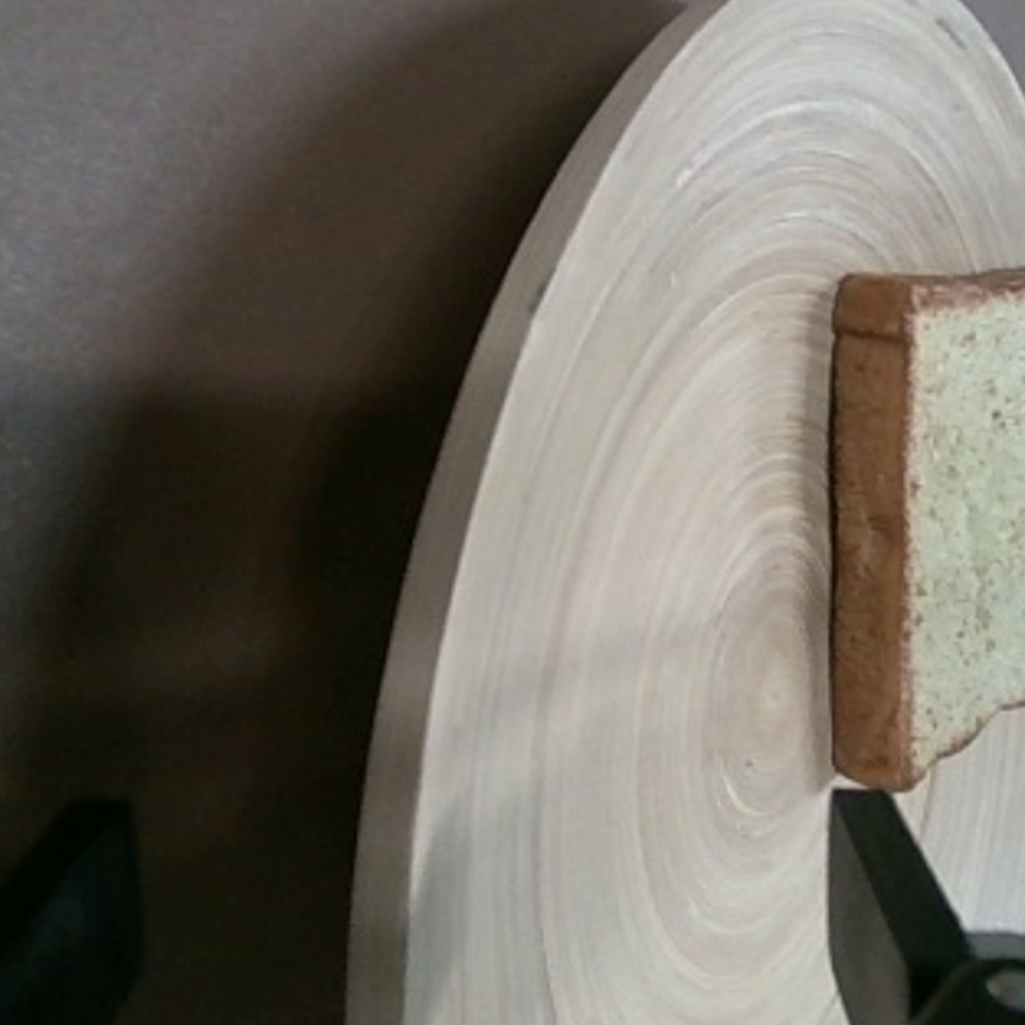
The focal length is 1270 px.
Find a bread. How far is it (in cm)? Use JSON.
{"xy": [1010, 407], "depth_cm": 29.7}
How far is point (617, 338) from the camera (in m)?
0.202
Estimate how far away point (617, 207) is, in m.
0.180
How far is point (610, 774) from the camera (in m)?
0.215
